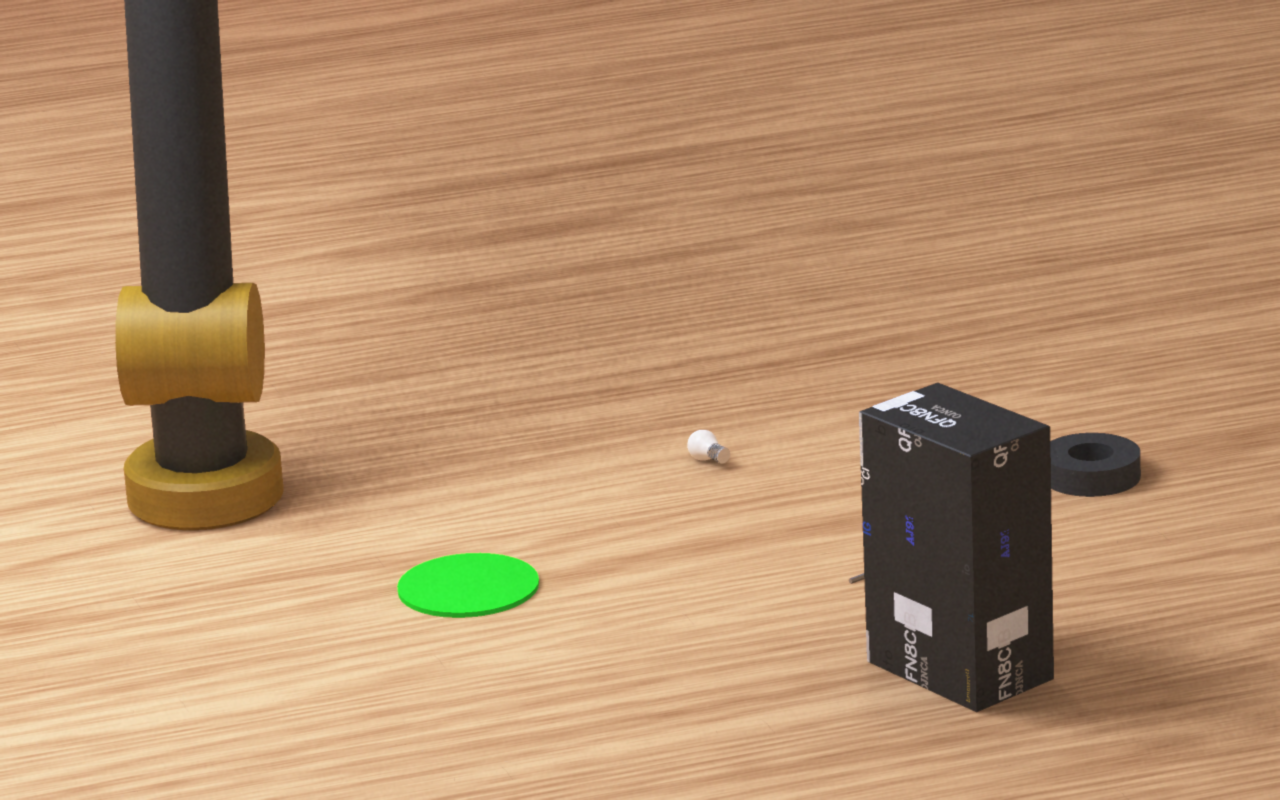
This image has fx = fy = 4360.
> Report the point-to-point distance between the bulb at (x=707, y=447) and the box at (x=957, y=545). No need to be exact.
Approx. 0.4 meters.
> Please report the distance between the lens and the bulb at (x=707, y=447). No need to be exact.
Approx. 3.1 meters.
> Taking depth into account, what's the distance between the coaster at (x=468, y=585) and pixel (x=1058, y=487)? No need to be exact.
Approx. 0.4 meters.
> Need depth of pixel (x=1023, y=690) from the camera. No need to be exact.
Approx. 2.7 meters.
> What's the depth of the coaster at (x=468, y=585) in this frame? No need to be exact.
Approx. 2.9 meters.
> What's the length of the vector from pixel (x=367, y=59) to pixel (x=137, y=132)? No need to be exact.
Approx. 1.0 meters.
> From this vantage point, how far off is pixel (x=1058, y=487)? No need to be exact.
Approx. 3.0 meters.
